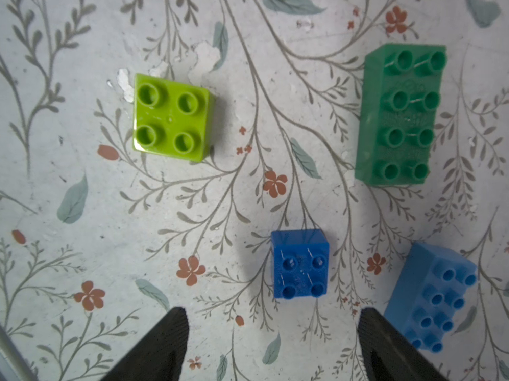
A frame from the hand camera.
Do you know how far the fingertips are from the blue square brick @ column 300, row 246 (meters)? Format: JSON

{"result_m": 0.041}

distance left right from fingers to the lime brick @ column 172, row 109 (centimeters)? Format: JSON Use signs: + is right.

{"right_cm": -4.6}

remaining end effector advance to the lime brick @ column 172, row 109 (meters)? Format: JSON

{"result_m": 0.045}

